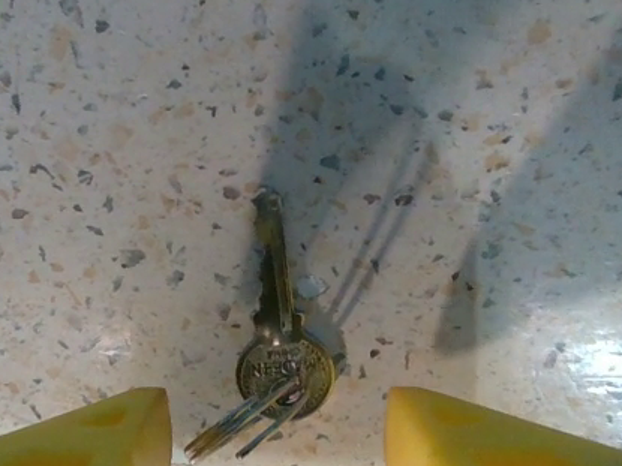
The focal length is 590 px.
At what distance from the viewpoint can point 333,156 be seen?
0.297 feet

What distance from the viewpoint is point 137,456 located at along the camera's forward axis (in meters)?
0.075

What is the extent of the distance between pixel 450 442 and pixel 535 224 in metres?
0.037

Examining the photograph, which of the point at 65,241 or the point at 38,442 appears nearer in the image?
the point at 38,442

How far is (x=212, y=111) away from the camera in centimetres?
8.9

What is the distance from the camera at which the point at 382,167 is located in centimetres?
9.1

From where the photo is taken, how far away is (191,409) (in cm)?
10.4

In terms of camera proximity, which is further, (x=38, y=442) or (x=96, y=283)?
(x=96, y=283)

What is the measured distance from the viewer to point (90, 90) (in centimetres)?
8.9

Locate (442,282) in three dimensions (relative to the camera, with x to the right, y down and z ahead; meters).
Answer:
(0.021, 0.008, 0.095)

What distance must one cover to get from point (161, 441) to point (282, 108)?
54mm

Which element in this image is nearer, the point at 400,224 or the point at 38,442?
the point at 38,442

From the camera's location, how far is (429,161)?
90 mm

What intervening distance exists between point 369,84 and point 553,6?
0.028 meters

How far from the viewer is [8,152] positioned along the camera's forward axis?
9.3 centimetres

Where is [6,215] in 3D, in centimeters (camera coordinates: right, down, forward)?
(-5.2, -0.3, 9.6)

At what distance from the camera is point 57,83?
3.52 inches

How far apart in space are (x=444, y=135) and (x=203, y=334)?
0.051m

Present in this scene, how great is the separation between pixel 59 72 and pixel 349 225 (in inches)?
2.05

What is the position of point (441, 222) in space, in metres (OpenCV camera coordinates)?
(0.020, -0.002, 0.093)
